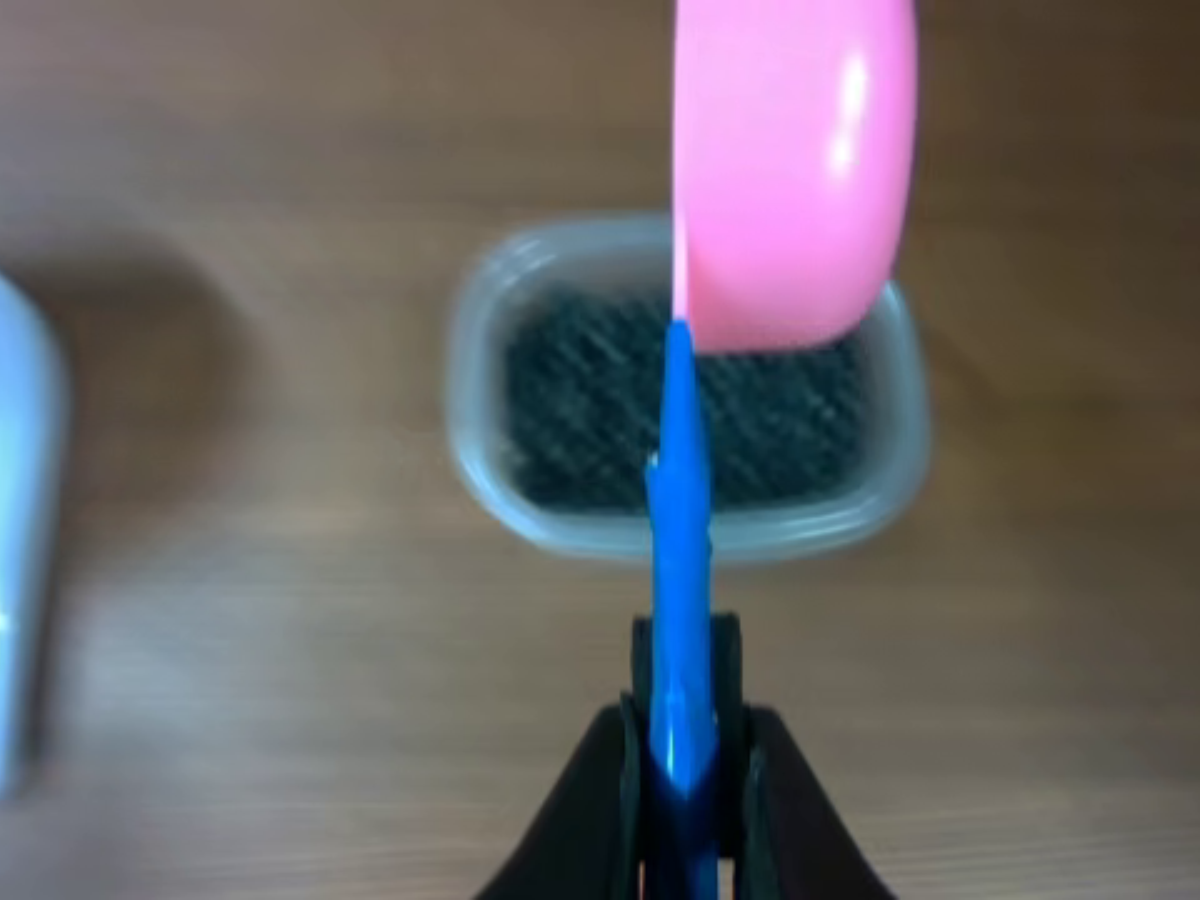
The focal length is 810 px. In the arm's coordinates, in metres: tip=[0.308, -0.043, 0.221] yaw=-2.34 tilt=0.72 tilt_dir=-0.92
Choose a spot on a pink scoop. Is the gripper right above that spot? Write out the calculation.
Pink scoop: at (796, 66)
Where the gripper would land: (689, 746)
Gap right in the picture ≈ 0.013 m
Gap up in the picture ≈ 0.089 m
Picture right, in the arm's axes = (cos(yaw), sin(yaw)) = (cos(-2.34), sin(-2.34)) = (-0.696, -0.718)
Picture up, in the arm's axes = (-sin(yaw), cos(yaw)) = (0.718, -0.696)
Move = gap right × picture right + gap up × picture up = 0.013 × (-0.696, -0.718) + 0.089 × (0.718, -0.696) = (0.055, -0.071) m
New position = tip + move = (0.308, -0.043) + (0.055, -0.071) = (0.363, -0.114) m
Length of the move = √(0.055² + (-0.071)²) = 0.090 m
Lined up (within 0.02 m)? 0.090 ≥ 0.02, so no
